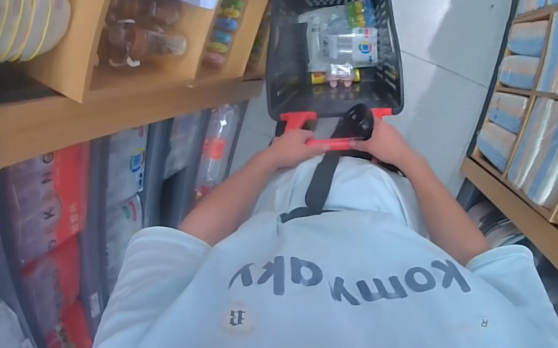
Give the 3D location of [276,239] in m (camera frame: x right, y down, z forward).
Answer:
(-0.004, 0.079, 0.386)

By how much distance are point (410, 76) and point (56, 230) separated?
1471mm

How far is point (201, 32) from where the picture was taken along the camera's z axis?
2.302 feet

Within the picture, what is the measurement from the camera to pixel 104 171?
0.727 m

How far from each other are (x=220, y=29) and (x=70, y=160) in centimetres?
64.9

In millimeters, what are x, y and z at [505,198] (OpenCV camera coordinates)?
(784, 109, 943)

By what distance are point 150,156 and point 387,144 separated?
0.706 metres

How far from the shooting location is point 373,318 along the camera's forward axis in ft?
0.854

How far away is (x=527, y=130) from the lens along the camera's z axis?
88.2 cm

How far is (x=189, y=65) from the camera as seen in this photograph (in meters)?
0.727

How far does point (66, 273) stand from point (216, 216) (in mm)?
674

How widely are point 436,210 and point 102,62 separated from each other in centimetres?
68.7

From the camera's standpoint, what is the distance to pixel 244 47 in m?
1.066

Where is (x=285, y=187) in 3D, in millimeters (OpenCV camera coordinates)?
(10, 22, 546)

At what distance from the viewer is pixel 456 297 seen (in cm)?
27.5

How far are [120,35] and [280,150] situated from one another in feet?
1.253

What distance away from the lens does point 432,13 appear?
1257 mm

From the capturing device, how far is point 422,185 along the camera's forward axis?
53.9 cm
